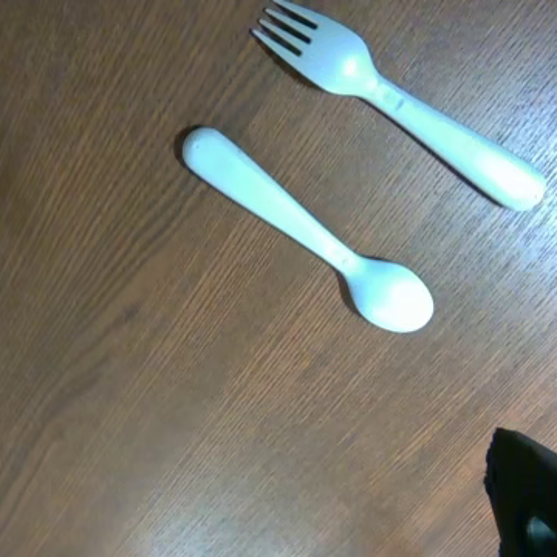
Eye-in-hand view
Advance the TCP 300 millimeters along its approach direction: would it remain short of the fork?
No

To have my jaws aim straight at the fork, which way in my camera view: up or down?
Up

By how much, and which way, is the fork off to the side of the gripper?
Right by 45 millimeters

